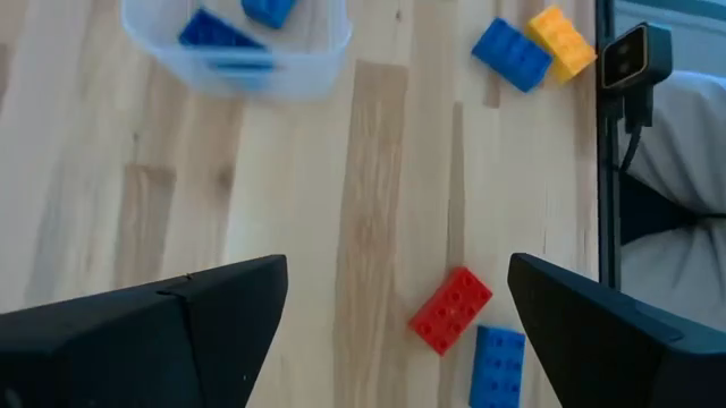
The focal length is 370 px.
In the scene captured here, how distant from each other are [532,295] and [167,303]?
0.270 ft

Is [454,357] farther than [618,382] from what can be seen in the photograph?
Yes

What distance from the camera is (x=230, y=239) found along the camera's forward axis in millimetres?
288

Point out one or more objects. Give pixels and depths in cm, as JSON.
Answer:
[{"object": "blue block", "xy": [497, 365], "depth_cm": 28.7}, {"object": "red block", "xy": [450, 311], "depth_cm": 28.7}]

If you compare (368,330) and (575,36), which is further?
(575,36)

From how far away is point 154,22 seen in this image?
0.992ft

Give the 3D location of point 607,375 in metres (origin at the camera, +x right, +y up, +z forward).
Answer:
(0.046, -0.032, 0.069)

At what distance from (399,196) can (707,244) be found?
59.8 centimetres

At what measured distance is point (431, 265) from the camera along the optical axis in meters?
0.309

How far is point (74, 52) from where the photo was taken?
0.289m

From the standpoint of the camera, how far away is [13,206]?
267 mm

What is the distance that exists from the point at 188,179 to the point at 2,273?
0.141m

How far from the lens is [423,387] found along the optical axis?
295 millimetres

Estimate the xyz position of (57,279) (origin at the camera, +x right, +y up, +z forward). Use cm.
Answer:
(-22.6, -5.2, 26.5)

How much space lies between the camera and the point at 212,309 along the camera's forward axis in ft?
0.234

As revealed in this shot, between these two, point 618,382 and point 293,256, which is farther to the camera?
point 293,256

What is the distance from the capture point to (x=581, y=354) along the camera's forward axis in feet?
0.249

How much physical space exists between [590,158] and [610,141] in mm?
25
